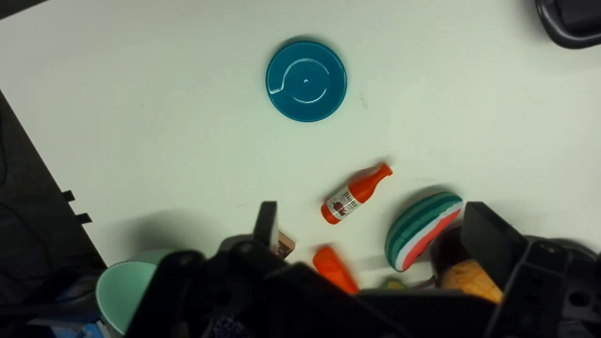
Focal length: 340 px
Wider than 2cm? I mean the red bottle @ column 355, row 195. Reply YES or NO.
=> YES
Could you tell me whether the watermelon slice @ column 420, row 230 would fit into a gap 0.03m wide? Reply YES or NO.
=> NO
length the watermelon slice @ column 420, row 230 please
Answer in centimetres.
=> Best guess, 12.6cm.
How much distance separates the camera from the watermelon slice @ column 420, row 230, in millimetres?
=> It's roughly 450mm from the lens.
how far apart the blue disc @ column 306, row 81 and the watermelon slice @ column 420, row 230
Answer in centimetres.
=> It comes to 24.2cm.
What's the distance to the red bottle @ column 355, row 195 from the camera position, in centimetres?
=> 45.1cm, roughly.
